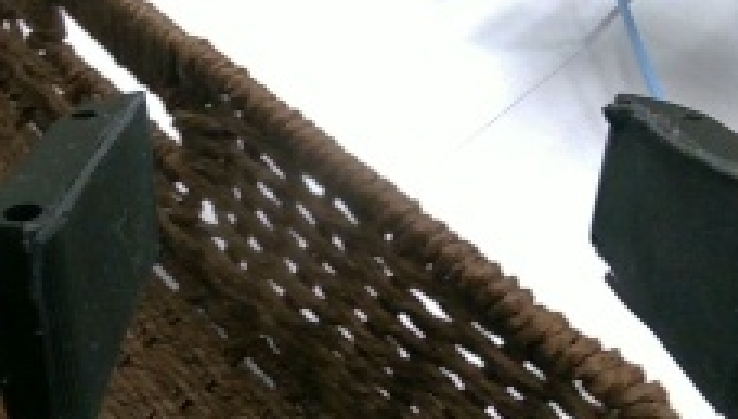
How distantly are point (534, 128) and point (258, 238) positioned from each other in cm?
18.8

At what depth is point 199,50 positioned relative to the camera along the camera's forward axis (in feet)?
0.60

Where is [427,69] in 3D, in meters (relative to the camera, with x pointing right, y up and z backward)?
(0.029, 0.072, -0.364)

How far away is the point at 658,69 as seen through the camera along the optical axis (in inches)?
15.20

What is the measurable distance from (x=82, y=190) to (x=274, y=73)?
0.905 ft

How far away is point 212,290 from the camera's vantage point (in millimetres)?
248

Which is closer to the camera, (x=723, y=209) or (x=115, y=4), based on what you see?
(x=723, y=209)

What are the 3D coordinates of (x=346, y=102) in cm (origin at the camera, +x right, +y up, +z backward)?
(-1.2, 5.2, -34.1)

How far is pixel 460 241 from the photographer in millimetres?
148

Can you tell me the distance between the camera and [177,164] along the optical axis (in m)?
0.22

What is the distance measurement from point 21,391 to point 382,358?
0.372 ft

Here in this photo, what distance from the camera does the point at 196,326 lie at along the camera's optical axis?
9.95 inches

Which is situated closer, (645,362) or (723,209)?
(723,209)

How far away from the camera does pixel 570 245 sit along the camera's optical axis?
304 mm

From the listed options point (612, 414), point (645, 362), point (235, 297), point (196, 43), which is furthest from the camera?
point (645, 362)

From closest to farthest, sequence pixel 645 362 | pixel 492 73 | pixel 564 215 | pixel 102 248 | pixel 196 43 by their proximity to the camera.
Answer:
1. pixel 102 248
2. pixel 196 43
3. pixel 645 362
4. pixel 564 215
5. pixel 492 73

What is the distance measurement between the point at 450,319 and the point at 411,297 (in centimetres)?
1.1

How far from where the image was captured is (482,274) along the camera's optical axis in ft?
0.47

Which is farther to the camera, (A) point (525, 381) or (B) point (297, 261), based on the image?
(B) point (297, 261)

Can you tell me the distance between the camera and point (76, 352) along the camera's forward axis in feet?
0.26

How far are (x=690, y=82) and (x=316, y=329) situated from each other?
280 mm

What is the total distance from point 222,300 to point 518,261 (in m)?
0.12

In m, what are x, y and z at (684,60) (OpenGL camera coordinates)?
(0.172, 0.082, -0.394)
